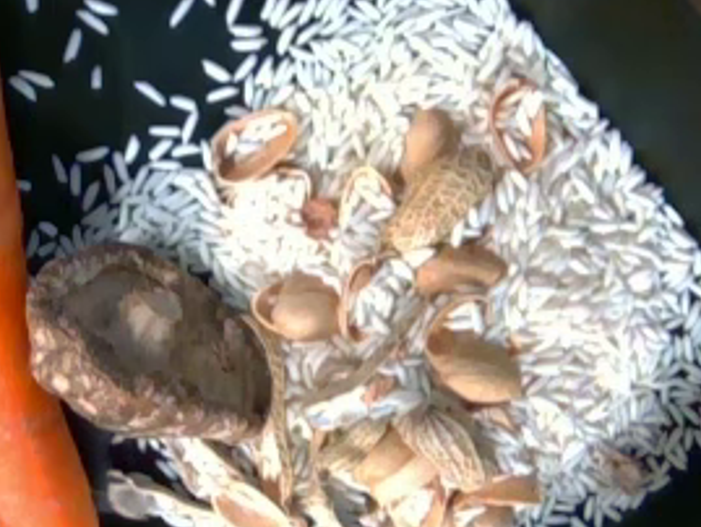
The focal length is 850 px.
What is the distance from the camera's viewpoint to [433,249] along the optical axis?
0.18 metres

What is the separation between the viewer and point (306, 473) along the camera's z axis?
0.19 metres

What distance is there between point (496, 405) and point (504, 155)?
5.2cm

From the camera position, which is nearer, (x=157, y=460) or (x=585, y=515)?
(x=157, y=460)

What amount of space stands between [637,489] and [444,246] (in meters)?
0.09

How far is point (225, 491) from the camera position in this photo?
0.623 feet

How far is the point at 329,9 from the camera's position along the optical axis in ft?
0.57

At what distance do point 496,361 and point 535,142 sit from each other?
0.149 feet

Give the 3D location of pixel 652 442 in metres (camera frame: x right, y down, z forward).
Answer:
(0.070, 0.043, 0.213)

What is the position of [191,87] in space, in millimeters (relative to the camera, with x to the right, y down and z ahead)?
(-33, -36, 172)

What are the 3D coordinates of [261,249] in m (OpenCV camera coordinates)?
(-0.019, -0.003, 0.177)

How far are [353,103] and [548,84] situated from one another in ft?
0.13

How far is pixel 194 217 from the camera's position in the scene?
0.579ft

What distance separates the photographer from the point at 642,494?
0.710 ft

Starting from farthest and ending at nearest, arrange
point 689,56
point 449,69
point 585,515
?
point 585,515
point 449,69
point 689,56

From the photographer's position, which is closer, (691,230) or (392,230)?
(392,230)

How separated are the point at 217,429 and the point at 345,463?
0.03 meters

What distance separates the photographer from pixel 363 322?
0.576ft

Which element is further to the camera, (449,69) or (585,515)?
(585,515)

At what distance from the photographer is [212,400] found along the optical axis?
16.4cm

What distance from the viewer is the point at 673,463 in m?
0.22

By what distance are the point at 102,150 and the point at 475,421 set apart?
9.5cm

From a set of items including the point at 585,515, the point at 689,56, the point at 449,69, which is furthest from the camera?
the point at 585,515
